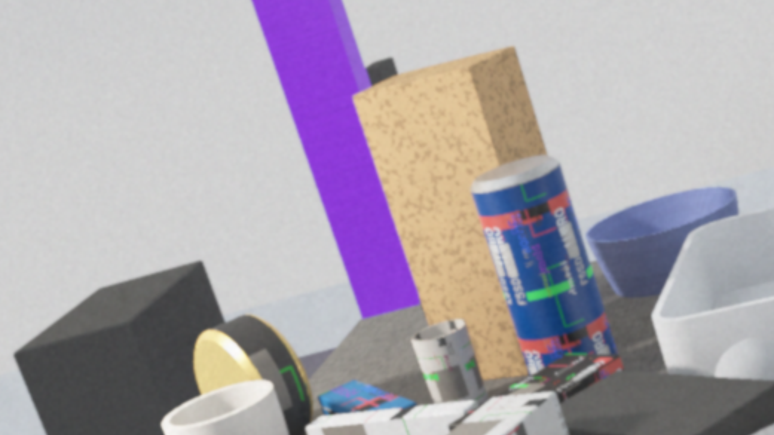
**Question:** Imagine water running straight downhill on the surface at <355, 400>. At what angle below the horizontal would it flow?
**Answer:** 0°

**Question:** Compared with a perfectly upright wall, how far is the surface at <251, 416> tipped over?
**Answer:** 0°

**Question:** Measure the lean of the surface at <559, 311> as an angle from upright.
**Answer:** 0°

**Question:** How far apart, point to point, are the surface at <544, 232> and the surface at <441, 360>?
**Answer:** 105 mm

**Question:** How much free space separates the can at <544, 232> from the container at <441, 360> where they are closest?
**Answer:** 31 mm

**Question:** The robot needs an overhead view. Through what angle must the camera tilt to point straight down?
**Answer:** 80°

